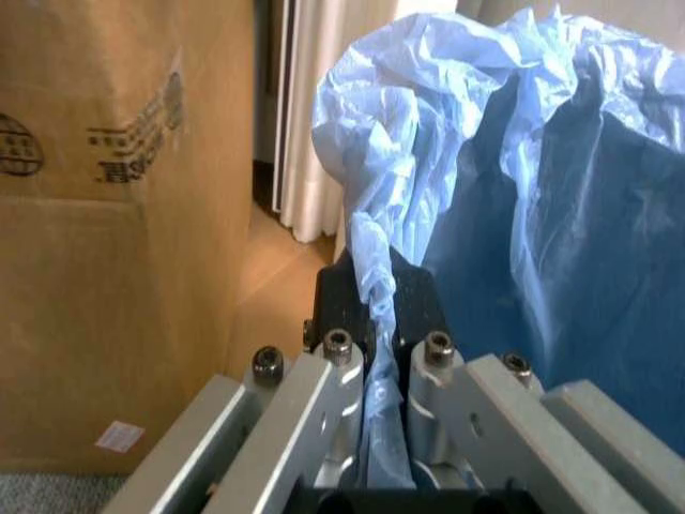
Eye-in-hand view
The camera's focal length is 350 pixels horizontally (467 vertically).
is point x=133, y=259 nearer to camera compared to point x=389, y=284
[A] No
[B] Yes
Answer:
[A] No
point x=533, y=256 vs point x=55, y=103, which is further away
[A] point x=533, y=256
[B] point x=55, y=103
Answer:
[A] point x=533, y=256
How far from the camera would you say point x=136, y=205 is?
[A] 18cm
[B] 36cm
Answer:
[A] 18cm
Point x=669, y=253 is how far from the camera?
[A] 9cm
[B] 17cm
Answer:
[B] 17cm
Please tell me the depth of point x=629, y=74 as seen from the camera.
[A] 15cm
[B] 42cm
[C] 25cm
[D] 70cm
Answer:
[A] 15cm
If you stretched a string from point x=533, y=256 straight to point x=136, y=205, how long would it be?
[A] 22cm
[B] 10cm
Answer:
[A] 22cm
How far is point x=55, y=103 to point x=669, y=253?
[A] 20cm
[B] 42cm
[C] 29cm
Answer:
[C] 29cm
